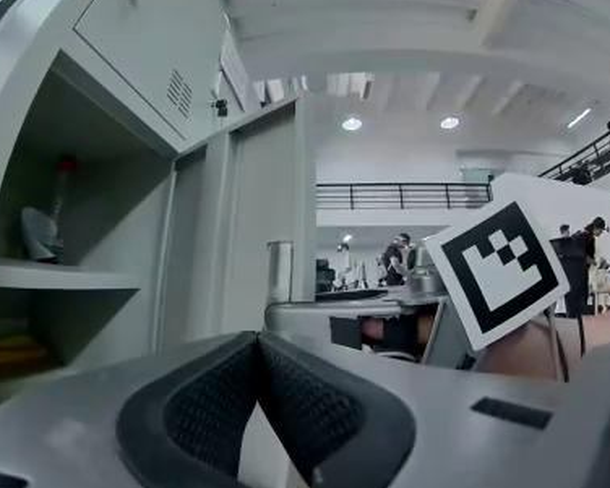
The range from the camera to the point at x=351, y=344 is 16.2 centimetres.
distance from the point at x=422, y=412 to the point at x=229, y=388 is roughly 6.4 centimetres
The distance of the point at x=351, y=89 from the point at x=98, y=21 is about 594.9 centimetres.
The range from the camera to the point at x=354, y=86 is 484.6 centimetres.
